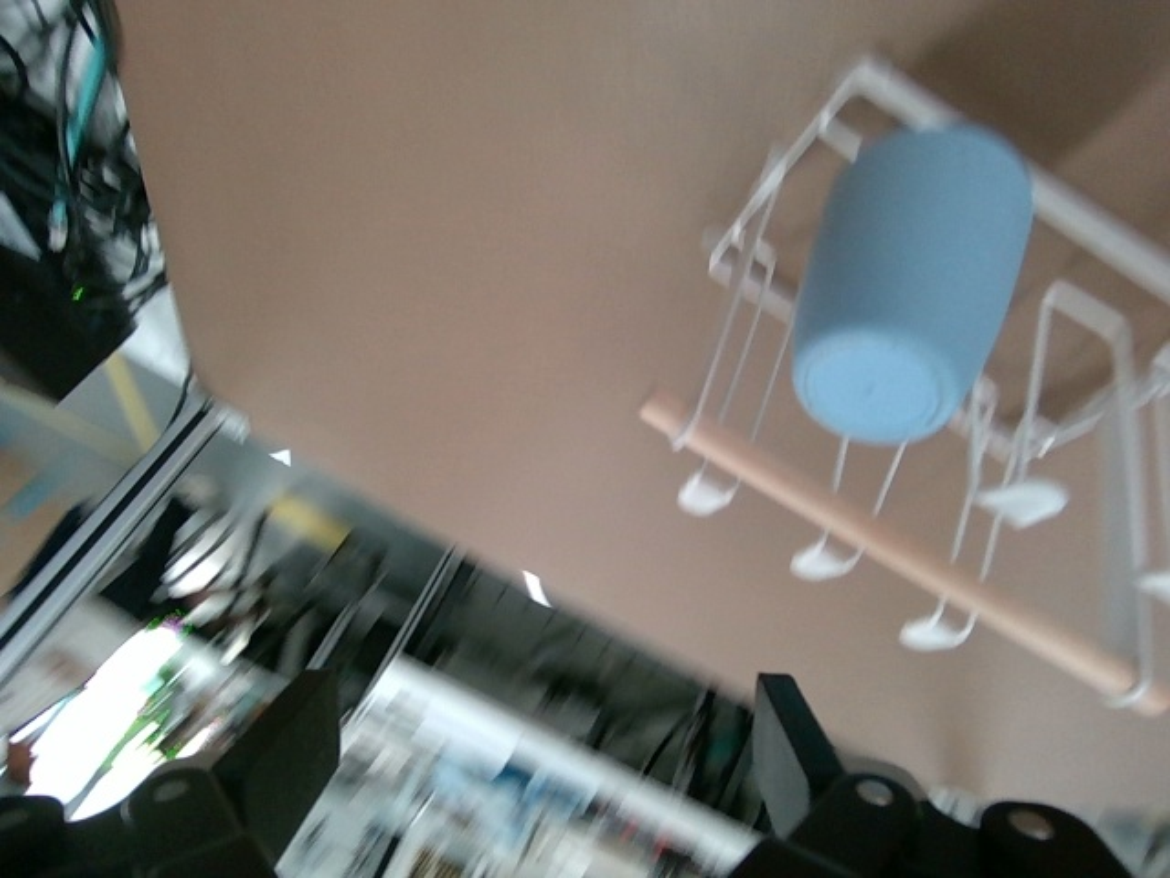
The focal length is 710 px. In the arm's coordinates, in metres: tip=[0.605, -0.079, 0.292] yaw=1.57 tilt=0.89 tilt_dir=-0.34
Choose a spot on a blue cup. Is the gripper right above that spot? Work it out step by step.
Blue cup: pixel (909, 282)
Spot straight below the gripper: (803, 117)
Gap right in the picture ≈ 0.055 m
Gap up in the picture ≈ 0.026 m, after correcting for the viewing angle (in raw pixels, the point is below the landing spot)
Picture right, in the arm's axes = (cos(yaw), sin(yaw)) = (cos(1.57), sin(1.57)) = (0.001, 1.000)
Picture up, in the arm's axes = (-sin(yaw), cos(yaw)) = (-1.000, 0.001)
Move = gap right * picture right + gap up * picture up = 0.055 * (0.001, 1.000) + 0.026 * (-1.000, 0.001) = (-0.026, 0.055) m
Goal = tip + move = (0.605, -0.079) + (-0.026, 0.055) = (0.579, -0.024) m
Distance to move = sqrt((-0.026)^2 + 0.055^2) = 0.061 m
Lined up (within 0.02 m)? 0.061 >= 0.02, so no
